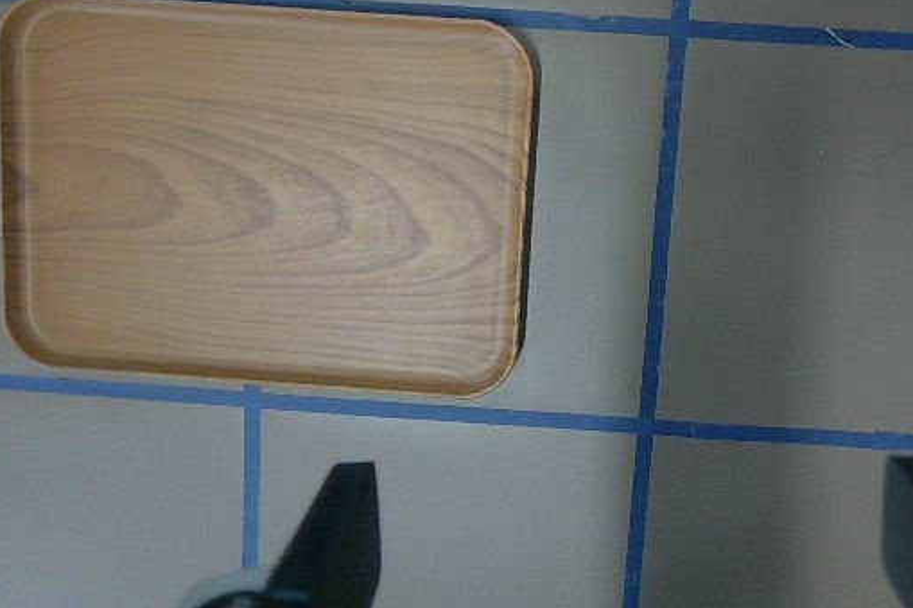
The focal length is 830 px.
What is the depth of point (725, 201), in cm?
49.2
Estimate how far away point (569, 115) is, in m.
0.487
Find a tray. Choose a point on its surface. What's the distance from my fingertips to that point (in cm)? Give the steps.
Where the fingertips would meet: at (625, 480), depth ≈ 16.0 cm
Tray: at (255, 192), depth ≈ 49.7 cm
Forward = object depth − fingertip depth = 49.7 − 16.0 = 33.7 cm
Right of the fingertips ≈ -19.5 cm
Down from the fingertips ≈ -5.1 cm
Distance = √(forward² + right² + down²) = √(33.7² + (-19.5)² + (-5.1)²) = 39.3 cm
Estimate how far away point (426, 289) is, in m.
0.502
